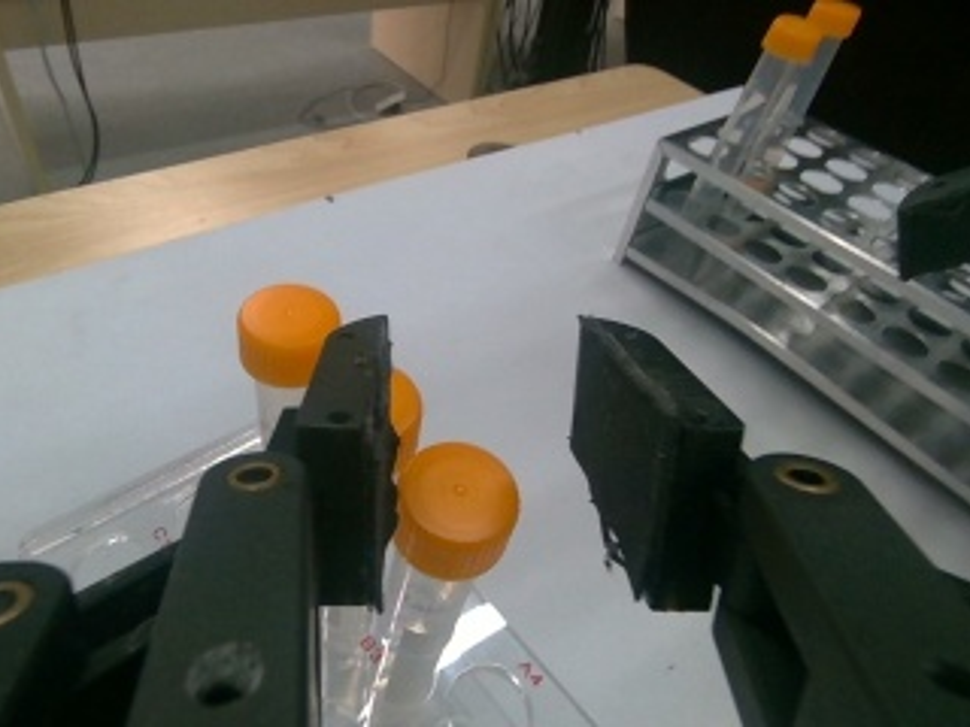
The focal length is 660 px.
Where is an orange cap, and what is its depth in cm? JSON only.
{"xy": [459, 501], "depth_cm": 10.6}
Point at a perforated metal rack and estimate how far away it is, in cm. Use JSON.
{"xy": [929, 352], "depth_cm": 26.2}
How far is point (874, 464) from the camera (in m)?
0.281
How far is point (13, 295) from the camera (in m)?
0.297
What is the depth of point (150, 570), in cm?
7.0
